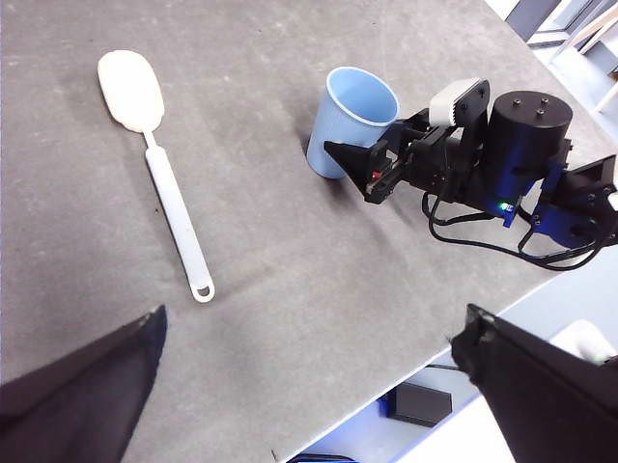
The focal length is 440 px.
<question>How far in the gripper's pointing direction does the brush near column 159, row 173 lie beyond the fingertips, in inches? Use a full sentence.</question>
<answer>The forward distance from the fingertips along the gripper's axis to the brush near column 159, row 173 is 11.9 inches.</answer>
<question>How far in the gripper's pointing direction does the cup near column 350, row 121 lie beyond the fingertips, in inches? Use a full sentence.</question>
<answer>The forward distance from the fingertips along the gripper's axis to the cup near column 350, row 121 is 12.9 inches.</answer>
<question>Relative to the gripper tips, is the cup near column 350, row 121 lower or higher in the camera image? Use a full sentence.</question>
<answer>The cup near column 350, row 121 is higher in the camera image.</answer>
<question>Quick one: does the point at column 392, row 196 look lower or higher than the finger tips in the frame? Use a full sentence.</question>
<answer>In the frame, the point at column 392, row 196 appears higher than the finger tips.</answer>
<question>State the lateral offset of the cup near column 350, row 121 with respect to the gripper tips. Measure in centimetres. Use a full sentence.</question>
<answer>With respect to the gripper tips, the lateral displacement of the cup near column 350, row 121 is 3.3 centimetres right.</answer>
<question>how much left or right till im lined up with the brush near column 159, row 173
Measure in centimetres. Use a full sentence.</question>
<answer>The arm's lateral step to align the jaws with the brush near column 159, row 173 is 15.1 centimetres left.</answer>
